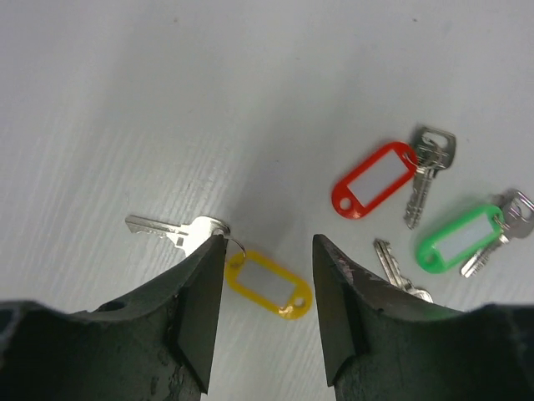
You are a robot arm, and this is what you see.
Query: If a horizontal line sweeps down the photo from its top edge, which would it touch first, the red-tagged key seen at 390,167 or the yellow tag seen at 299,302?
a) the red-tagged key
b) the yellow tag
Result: a) the red-tagged key
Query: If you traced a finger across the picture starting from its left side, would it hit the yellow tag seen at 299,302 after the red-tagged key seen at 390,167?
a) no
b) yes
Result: a) no
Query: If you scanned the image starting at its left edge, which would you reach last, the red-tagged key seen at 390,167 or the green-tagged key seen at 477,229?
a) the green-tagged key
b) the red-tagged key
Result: a) the green-tagged key
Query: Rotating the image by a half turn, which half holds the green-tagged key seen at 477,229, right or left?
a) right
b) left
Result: b) left
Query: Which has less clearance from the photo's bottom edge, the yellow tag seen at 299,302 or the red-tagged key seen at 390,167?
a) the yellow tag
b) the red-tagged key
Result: a) the yellow tag
